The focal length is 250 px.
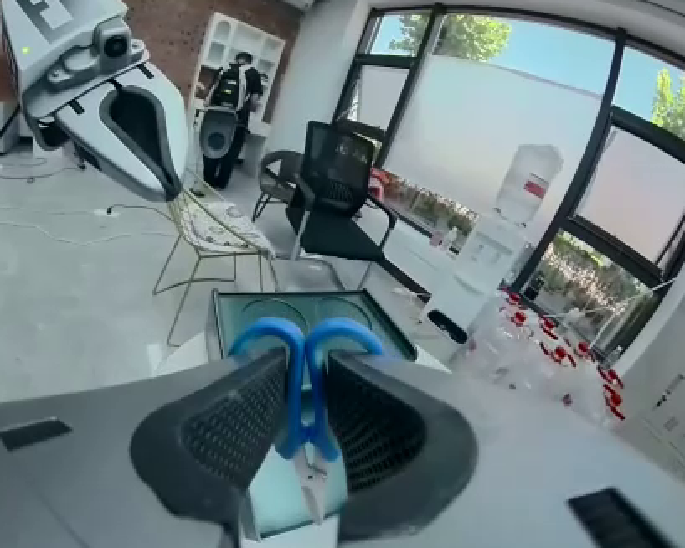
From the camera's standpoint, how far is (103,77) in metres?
0.113

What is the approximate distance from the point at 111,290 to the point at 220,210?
2.510ft

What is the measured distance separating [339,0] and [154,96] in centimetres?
422.3

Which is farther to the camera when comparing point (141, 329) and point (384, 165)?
point (384, 165)

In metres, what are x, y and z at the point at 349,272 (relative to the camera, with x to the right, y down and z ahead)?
(0.060, -0.012, 2.253)

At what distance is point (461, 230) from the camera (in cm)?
250.2

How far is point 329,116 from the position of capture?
3.083 meters

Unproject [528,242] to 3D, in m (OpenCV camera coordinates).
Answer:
(1.630, -0.212, 2.015)

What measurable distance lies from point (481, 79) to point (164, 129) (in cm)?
294.8

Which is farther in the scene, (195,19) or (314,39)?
(314,39)

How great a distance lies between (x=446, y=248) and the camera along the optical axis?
7.787 feet

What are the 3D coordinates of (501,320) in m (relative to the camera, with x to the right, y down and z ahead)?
(0.967, 0.311, 1.484)

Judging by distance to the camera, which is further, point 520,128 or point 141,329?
point 520,128

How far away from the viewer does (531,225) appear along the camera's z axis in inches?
78.00

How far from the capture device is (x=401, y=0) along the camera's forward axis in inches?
78.46

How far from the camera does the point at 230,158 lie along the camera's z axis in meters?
2.482

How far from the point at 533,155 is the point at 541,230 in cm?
80.9

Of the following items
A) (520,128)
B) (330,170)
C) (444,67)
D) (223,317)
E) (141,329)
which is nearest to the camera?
(223,317)

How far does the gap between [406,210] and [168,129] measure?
9.561 feet

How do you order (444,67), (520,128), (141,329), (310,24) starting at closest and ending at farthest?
(141,329)
(520,128)
(444,67)
(310,24)

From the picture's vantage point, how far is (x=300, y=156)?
83.01 inches

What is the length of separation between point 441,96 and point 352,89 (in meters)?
1.353

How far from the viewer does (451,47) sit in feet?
6.613
